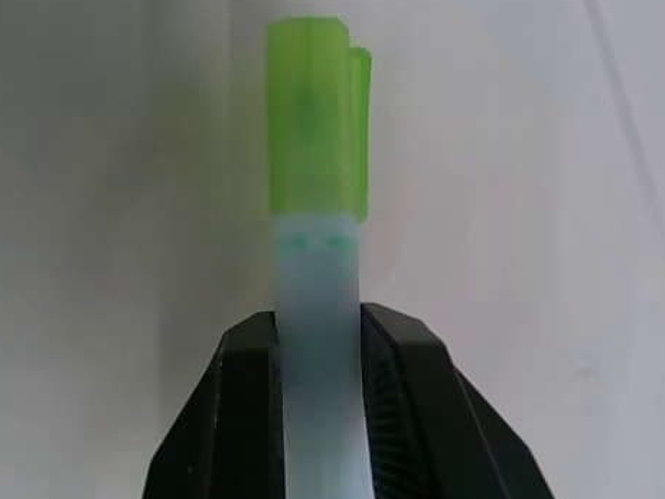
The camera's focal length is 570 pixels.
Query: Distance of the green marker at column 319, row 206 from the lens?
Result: 9.2 cm
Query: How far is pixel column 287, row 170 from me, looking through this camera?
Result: 9.2 cm
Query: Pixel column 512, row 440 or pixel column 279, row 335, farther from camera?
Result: pixel column 279, row 335
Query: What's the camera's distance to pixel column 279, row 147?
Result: 9.3 cm
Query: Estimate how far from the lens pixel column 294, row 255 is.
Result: 9.1 cm
